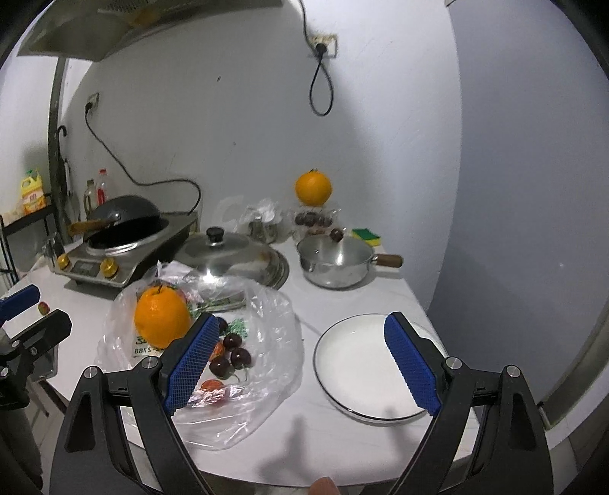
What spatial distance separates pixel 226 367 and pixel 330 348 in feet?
0.480

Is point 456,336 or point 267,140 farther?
point 267,140

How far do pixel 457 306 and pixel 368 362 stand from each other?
14.22 inches

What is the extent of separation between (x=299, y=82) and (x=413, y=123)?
385 millimetres

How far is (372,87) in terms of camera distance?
0.580m

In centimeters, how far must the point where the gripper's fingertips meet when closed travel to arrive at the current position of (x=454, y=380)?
8.8

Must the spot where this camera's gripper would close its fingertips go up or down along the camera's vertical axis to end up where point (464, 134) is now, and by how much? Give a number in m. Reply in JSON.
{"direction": "up", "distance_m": 0.319}

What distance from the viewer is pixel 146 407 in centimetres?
4.6

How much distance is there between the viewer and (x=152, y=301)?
0.282 m

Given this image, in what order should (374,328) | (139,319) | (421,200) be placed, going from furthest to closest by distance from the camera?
(421,200) > (374,328) > (139,319)

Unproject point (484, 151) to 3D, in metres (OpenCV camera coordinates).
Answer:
(0.402, -0.215, 0.363)

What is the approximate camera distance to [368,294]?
461mm

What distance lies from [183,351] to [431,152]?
2.721 ft

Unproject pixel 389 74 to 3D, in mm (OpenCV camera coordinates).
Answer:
(281, -559, 553)

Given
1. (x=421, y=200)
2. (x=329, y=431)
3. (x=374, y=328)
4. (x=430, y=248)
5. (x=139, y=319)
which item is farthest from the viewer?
(x=430, y=248)

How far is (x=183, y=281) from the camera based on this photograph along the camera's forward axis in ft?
1.216

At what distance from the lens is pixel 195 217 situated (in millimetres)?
680

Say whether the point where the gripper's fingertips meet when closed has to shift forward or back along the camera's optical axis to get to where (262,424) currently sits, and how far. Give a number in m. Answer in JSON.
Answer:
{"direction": "forward", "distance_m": 0.082}

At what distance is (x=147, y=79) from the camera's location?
562 mm

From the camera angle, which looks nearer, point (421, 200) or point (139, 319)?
point (139, 319)

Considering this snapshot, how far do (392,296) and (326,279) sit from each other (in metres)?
0.142

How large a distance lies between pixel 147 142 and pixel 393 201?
0.908 metres

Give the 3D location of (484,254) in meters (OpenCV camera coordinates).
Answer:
(0.399, 0.010, 0.395)

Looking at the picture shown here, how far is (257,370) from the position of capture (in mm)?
273

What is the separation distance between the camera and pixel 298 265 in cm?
56.9

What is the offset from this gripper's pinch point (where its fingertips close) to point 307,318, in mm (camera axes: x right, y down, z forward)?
(11, 83, 266)

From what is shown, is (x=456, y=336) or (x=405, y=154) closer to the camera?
(x=456, y=336)
